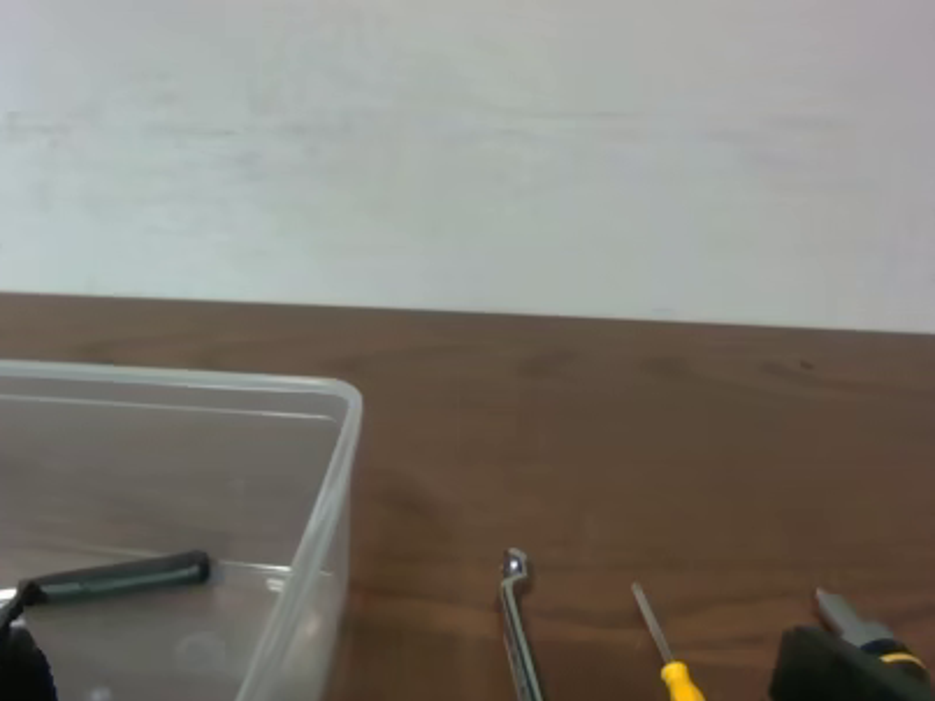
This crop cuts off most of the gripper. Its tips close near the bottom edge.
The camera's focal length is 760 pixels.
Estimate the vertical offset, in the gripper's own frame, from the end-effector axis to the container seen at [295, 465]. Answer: Shift 3.3 in down.
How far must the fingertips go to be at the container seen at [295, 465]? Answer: 9.3 in away.
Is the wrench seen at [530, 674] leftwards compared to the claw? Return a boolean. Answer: false
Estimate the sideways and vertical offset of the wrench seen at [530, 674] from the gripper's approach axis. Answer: It's 2.0 in right and 6.0 in down in the gripper's frame.
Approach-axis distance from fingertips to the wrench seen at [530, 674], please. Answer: About 6.4 in along the axis.
